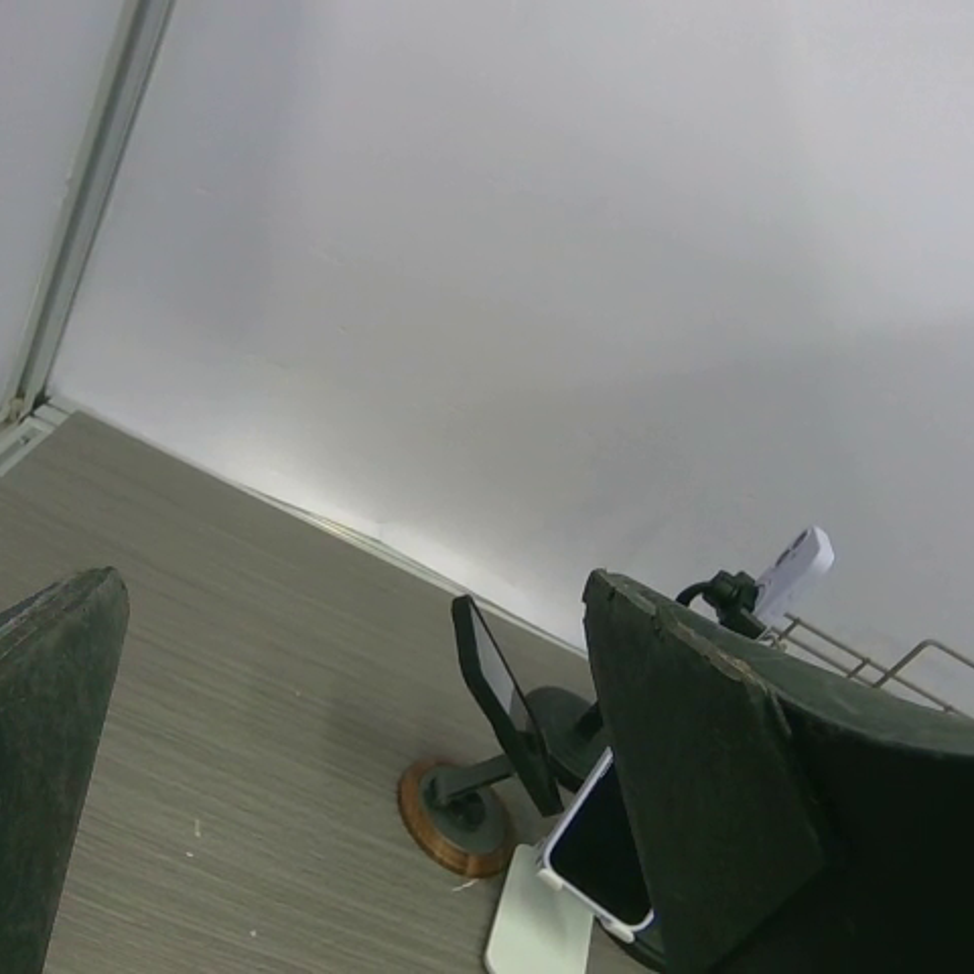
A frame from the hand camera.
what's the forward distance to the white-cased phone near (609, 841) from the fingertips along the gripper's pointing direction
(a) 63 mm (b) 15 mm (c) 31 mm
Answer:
a
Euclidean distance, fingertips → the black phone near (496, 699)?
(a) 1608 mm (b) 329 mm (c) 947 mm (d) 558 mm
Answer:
b
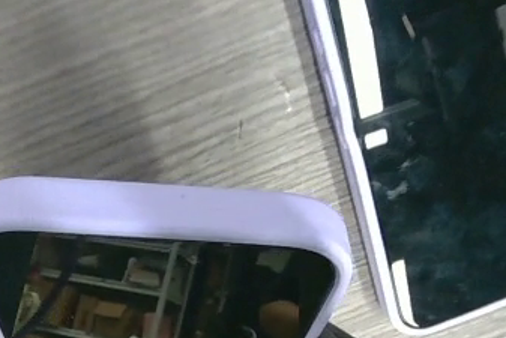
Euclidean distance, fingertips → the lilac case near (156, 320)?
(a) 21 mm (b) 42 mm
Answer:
a
